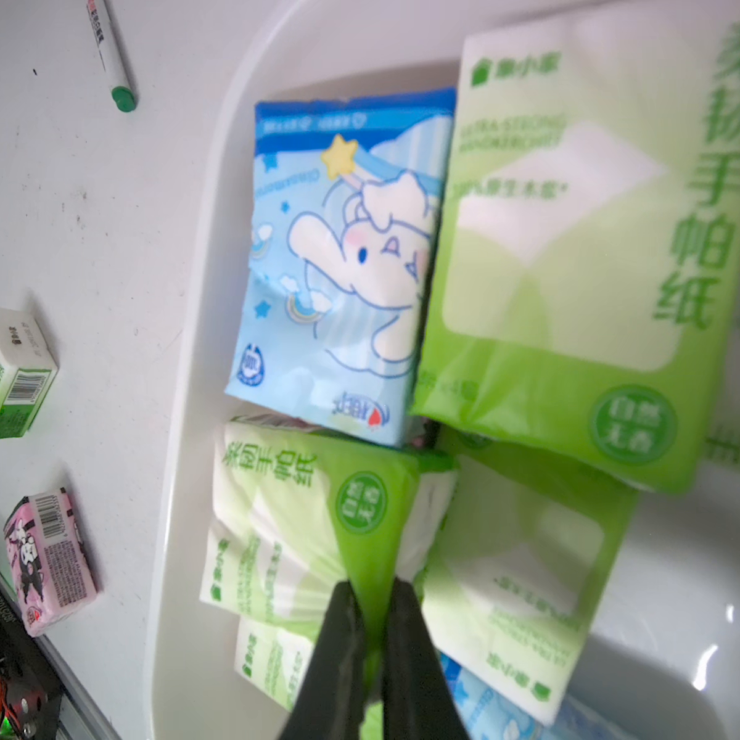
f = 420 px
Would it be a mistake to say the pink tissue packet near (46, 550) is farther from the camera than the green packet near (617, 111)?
No
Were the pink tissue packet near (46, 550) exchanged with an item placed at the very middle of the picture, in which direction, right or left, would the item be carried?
Left
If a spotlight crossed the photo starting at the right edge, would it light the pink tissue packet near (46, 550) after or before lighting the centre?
After
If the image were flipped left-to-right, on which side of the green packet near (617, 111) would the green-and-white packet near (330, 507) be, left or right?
Right
